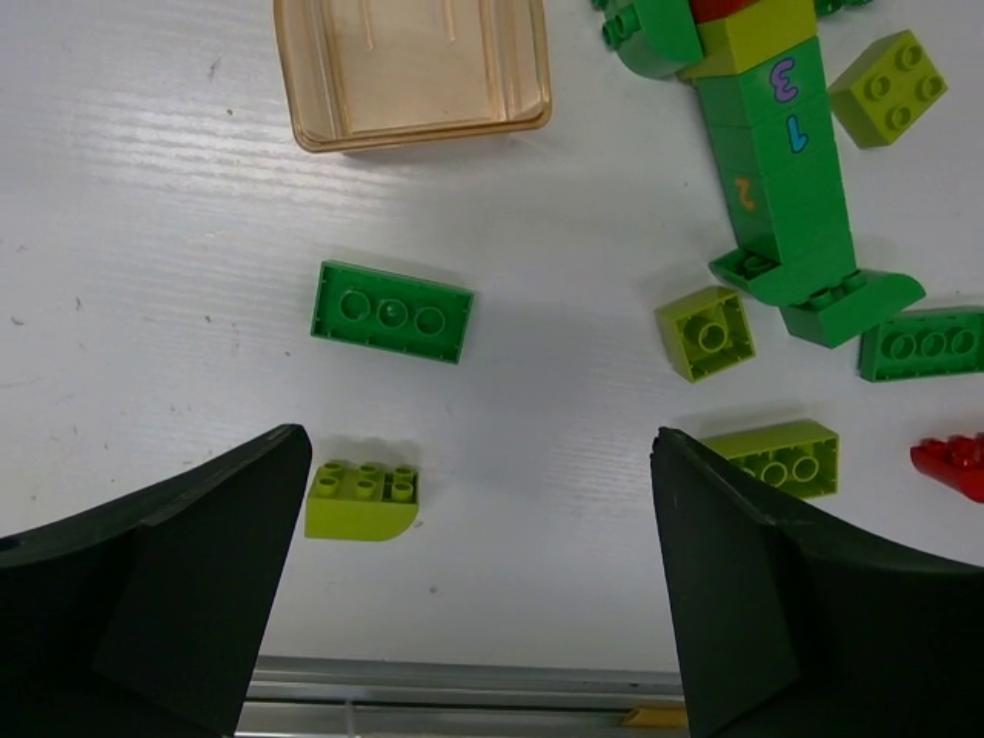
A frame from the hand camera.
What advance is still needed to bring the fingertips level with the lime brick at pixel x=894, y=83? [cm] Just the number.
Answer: 16.6
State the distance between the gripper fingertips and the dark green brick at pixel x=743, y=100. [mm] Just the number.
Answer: 164
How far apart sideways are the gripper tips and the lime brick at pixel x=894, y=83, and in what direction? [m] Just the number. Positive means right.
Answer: 0.169
